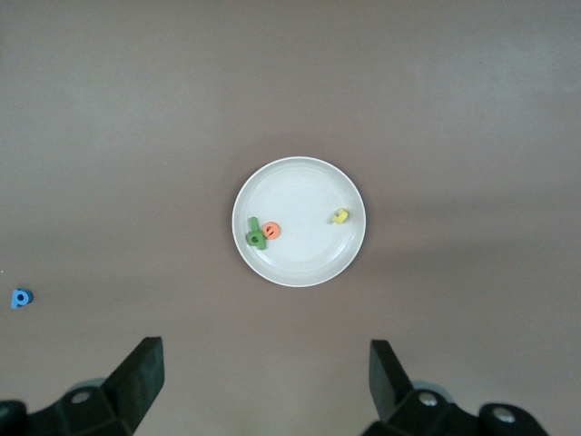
- In this picture, how far from the camera is the beige plate? Tell me briefly.
- Roughly 55.4 cm from the viewpoint.
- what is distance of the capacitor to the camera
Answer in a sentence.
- No capacitor in view, so I can't say.
- So how far away from us is the spot at pixel (x=98, y=338) in this picture? Answer in a sentence.
- The camera is 58.6 cm from the spot at pixel (x=98, y=338).
- Which one is more distant from the lens: the spot at pixel (x=492, y=33) or the spot at pixel (x=136, y=337)? Answer in a sentence.
- The spot at pixel (x=136, y=337), it's more distant.
